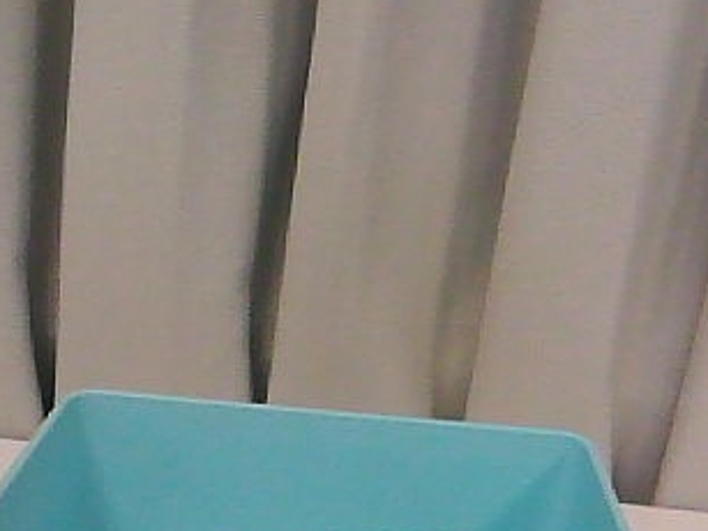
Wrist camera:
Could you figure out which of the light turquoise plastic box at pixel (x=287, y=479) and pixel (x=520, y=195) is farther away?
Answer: pixel (x=520, y=195)
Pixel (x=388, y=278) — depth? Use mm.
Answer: 634 mm
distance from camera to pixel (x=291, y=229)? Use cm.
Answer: 62 cm
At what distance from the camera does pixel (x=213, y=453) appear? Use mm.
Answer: 509 mm
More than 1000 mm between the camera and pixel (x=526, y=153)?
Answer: no
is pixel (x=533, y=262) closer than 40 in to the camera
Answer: yes
